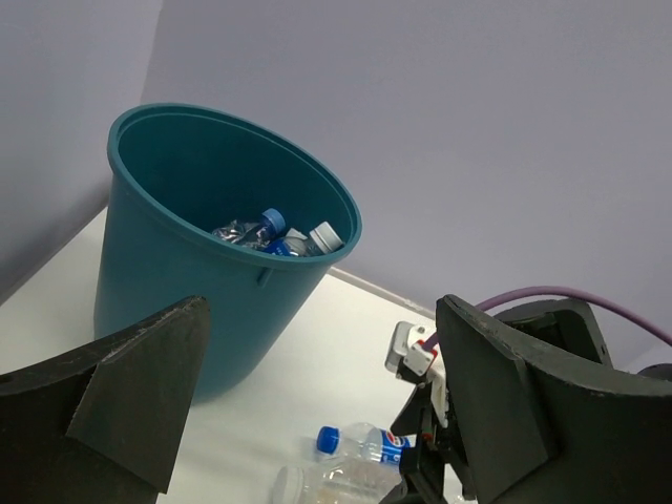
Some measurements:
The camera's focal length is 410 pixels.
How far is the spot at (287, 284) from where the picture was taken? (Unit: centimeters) Its depth is about 35.0 cm.
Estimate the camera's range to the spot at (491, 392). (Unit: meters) Its depth is about 0.101 m.
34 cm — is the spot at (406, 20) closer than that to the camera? No
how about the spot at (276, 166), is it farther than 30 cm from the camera Yes
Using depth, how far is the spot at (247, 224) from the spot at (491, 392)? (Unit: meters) Around 0.421 m.
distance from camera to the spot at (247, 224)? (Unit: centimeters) I'd estimate 48.9 cm.
